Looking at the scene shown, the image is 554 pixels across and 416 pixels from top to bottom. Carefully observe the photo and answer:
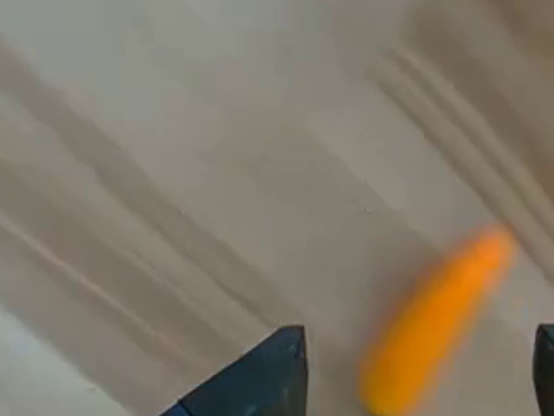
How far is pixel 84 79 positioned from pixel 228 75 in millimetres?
34

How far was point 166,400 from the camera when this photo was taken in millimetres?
167

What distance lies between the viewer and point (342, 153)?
0.469ft

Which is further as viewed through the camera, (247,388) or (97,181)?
(97,181)

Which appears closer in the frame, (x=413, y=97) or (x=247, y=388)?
(x=247, y=388)

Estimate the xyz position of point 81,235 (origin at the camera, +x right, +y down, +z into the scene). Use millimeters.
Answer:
(-48, 7, 160)

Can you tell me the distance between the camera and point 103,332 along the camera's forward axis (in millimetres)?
166

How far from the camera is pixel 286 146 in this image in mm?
145

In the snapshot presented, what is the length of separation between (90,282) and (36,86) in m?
0.049

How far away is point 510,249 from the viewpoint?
0.140 m

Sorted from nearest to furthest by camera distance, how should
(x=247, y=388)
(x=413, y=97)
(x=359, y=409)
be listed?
(x=247, y=388) < (x=413, y=97) < (x=359, y=409)

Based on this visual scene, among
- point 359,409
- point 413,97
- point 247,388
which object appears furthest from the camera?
point 359,409

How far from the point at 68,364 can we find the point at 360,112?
10.3cm

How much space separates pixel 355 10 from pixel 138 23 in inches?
1.93

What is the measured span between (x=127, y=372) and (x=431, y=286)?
0.084 m

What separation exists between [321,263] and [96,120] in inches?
2.49

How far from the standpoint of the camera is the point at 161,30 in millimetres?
145

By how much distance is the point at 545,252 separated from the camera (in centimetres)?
13.8

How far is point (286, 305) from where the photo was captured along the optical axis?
15.4 cm

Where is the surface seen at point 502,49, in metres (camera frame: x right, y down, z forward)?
(0.050, -0.035, 0.131)

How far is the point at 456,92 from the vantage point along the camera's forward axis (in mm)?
135

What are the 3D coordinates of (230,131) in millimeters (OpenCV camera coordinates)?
(-10, -18, 147)
